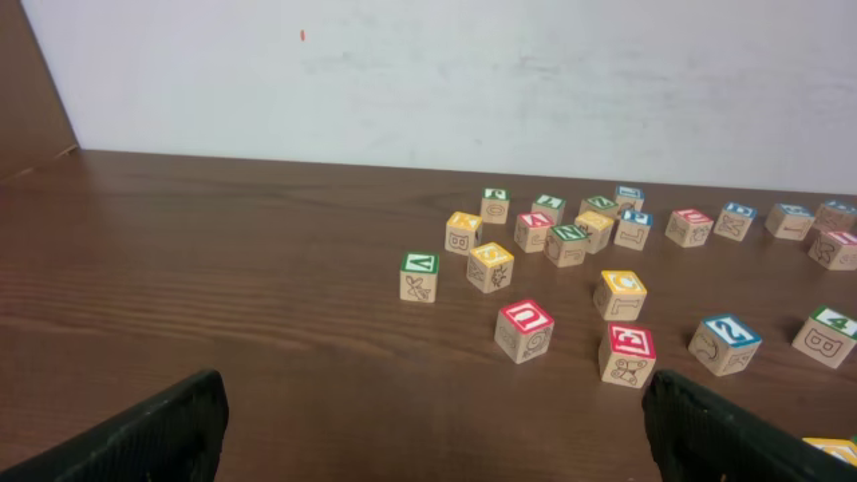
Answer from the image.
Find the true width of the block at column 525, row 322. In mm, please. 45 millimeters
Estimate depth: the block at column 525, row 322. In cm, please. 31.4 centimeters
